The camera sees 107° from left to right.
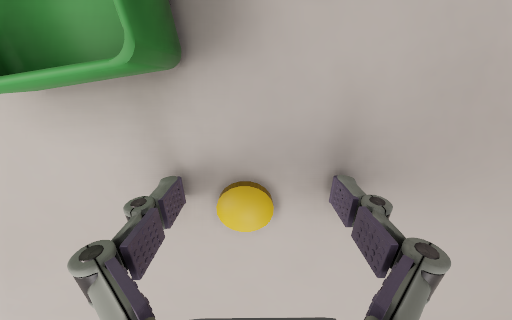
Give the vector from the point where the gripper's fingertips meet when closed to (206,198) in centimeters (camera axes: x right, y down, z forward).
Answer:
(-4.0, 1.0, 1.1)

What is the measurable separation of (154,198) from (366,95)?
142 mm

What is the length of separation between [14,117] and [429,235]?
325 mm

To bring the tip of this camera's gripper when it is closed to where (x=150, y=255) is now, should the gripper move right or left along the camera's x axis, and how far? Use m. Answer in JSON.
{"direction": "left", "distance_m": 0.054}

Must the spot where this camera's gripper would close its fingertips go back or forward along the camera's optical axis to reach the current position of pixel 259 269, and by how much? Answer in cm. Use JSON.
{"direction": "forward", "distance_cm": 4.5}

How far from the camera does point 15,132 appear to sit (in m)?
0.126

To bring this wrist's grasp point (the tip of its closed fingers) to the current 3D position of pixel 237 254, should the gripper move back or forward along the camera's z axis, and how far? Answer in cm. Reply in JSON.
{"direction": "forward", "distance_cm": 3.7}

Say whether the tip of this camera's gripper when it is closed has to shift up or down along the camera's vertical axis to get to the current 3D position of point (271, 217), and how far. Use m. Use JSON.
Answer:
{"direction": "down", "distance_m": 0.024}

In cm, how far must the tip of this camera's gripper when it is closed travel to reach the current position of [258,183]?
0.6

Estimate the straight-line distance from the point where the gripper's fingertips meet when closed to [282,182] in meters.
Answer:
0.020

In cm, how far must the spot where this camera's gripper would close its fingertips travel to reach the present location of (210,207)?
4.4

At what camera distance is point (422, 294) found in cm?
6.8

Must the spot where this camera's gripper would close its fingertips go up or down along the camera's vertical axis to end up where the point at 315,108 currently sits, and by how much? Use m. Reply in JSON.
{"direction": "up", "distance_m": 0.054}

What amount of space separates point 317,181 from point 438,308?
0.228 metres

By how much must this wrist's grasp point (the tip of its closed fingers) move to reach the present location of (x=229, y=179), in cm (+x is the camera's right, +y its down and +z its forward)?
(-2.1, -0.6, 0.4)

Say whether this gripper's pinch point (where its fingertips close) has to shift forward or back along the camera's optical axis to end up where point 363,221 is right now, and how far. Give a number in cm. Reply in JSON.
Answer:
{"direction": "back", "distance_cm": 4.0}

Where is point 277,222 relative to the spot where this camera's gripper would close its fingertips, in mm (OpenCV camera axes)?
(17, 32, 21)

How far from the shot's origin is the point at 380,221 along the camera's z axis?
0.092 meters

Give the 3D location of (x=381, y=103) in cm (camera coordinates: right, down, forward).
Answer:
(7.9, -3.6, 12.0)

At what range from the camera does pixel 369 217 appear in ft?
0.310
